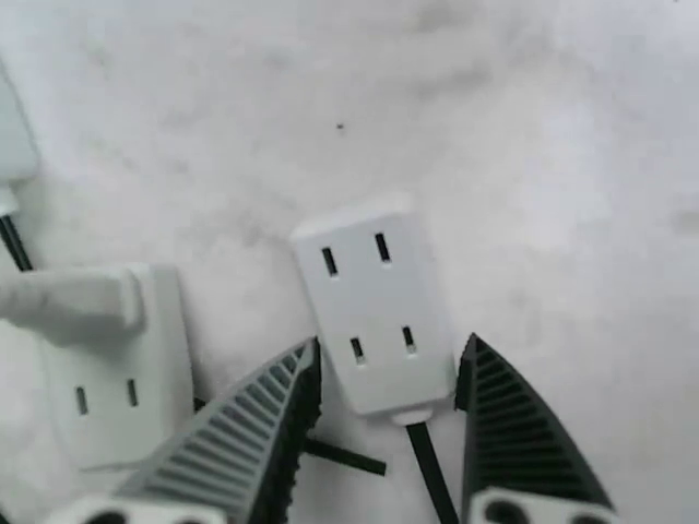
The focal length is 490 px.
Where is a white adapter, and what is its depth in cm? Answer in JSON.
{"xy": [363, 255], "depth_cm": 11.5}
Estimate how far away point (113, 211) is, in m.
0.137
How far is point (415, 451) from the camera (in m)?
0.138
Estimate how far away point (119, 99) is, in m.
0.130
